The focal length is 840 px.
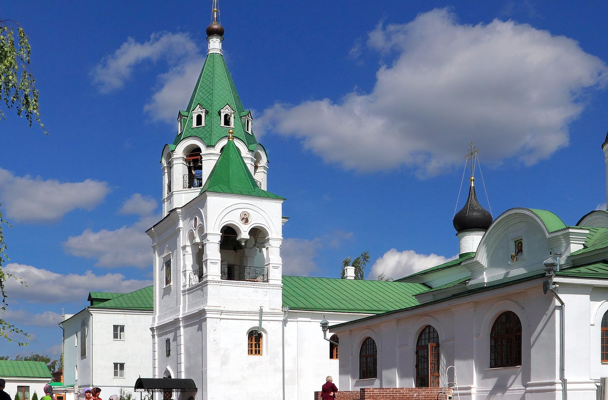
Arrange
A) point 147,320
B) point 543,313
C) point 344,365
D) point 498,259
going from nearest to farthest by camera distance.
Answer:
point 543,313, point 498,259, point 344,365, point 147,320

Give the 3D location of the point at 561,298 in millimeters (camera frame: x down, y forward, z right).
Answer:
(2403, 20693, 6269)

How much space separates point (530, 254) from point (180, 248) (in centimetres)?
1625

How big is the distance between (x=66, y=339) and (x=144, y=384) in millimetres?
20982

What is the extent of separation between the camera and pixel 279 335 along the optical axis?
35.3 m

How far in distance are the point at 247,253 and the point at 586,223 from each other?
14.3 m

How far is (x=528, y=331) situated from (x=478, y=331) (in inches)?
97.3

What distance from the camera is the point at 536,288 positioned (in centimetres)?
2142

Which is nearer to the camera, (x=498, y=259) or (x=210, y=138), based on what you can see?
(x=498, y=259)

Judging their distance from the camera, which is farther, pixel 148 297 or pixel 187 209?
pixel 148 297

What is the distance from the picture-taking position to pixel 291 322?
36.4 meters

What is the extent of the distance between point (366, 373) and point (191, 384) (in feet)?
24.4

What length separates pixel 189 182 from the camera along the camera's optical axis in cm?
3836

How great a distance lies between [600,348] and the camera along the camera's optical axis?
69.2 ft

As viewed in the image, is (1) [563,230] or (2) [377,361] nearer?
(1) [563,230]

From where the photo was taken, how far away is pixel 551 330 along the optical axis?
20.8m

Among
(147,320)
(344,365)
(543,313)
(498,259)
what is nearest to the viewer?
(543,313)

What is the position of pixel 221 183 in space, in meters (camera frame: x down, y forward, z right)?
(-0.70, 35.00, -3.47)

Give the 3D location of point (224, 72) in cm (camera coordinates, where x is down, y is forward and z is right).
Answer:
(-604, 3962, -379)

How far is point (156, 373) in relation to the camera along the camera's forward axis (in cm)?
3841

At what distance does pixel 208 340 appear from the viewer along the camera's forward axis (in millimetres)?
33166

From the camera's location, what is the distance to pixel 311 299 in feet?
129

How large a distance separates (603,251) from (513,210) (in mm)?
3205
